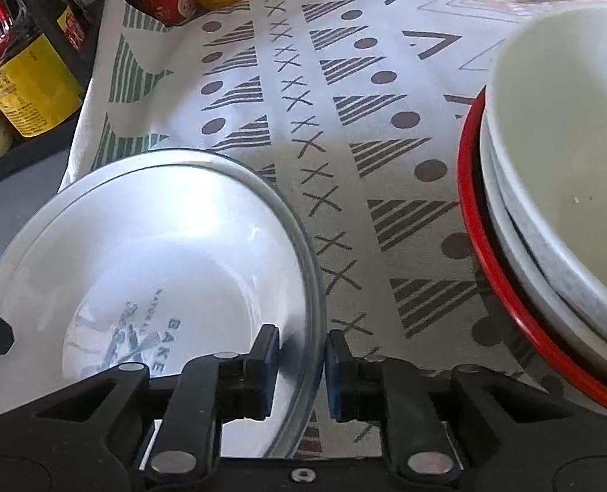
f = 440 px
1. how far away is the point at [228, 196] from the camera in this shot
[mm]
178 millimeters
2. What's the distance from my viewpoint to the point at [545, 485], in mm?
47 millimeters
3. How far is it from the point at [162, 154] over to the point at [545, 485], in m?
0.189 meters
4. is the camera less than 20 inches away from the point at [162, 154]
Yes
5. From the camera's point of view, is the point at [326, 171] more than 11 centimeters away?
Yes
